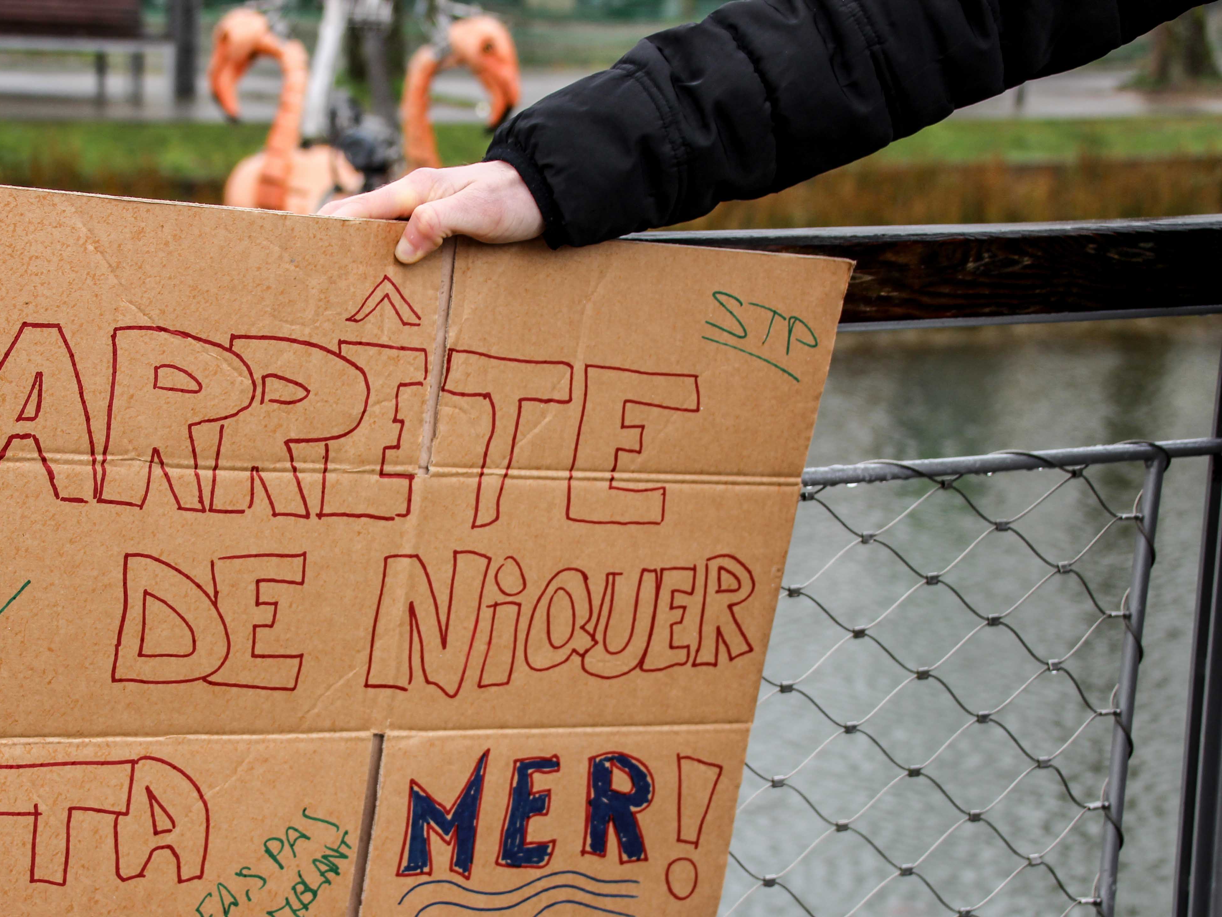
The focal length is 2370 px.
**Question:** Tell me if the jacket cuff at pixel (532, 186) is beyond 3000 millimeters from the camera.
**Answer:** No.

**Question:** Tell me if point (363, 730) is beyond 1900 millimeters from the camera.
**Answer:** No.

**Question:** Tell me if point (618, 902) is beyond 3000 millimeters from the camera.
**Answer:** No.

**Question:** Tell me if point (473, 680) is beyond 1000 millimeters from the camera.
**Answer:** Yes.

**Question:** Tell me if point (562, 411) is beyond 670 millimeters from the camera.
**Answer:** Yes.

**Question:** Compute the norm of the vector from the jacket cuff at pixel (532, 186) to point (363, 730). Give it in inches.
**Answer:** About 14.0 inches, straight-line.

